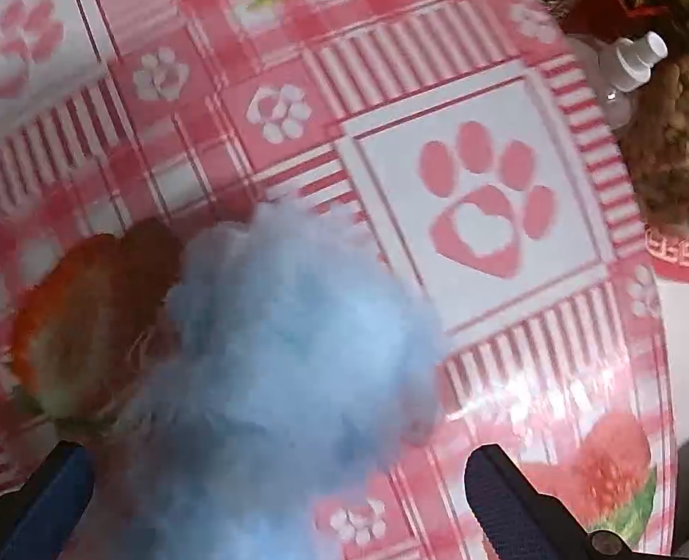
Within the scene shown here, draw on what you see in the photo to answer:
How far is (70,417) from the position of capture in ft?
0.389

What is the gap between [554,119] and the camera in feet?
0.418

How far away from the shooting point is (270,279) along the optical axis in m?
0.112

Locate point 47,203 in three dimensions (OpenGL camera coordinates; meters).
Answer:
(-0.092, 0.026, -0.118)

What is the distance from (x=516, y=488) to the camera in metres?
0.086

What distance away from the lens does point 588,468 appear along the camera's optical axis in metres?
0.136

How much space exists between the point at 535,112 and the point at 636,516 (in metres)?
0.160

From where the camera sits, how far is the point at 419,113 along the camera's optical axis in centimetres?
12.8

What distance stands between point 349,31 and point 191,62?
0.164ft

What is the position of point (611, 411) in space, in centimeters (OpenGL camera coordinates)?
(9.7, -4.4, -13.5)

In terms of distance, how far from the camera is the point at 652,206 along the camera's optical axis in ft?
1.052

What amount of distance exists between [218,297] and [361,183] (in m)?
0.052

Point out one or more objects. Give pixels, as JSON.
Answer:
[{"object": "small white bottle", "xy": [628, 60]}]

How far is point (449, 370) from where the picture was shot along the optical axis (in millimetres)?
131

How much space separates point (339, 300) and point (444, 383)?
0.142 ft

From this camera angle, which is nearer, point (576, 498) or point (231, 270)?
point (231, 270)
